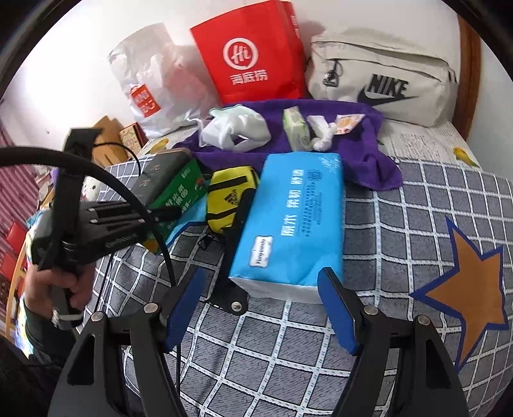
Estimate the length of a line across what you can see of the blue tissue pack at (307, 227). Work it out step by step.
Physical span: about 8.5 cm
Edges: (244, 226), (343, 229)
Apparent span = sqrt((343 - 244)^2 + (229 - 226)^2) = 99 px
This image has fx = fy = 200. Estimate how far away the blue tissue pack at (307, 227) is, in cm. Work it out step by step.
Depth = focal length * physical span / apparent span = 200 * 8.5 / 99 = 17.2 cm
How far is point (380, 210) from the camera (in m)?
0.206
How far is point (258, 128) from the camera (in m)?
0.308
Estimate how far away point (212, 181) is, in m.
0.272
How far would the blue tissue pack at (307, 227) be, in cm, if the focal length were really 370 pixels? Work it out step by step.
Depth = focal length * physical span / apparent span = 370 * 8.5 / 99 = 31.8 cm
